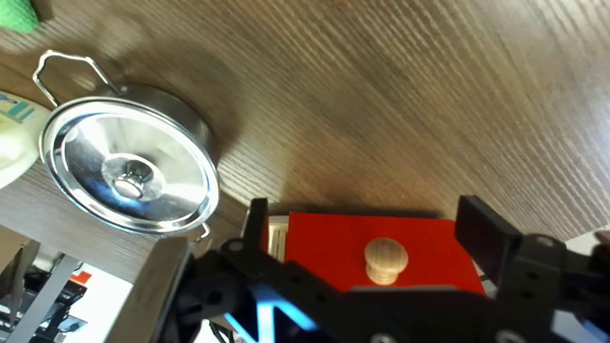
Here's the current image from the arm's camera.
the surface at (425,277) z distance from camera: 21.5 cm.
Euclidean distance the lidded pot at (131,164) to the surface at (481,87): 19.8 cm.
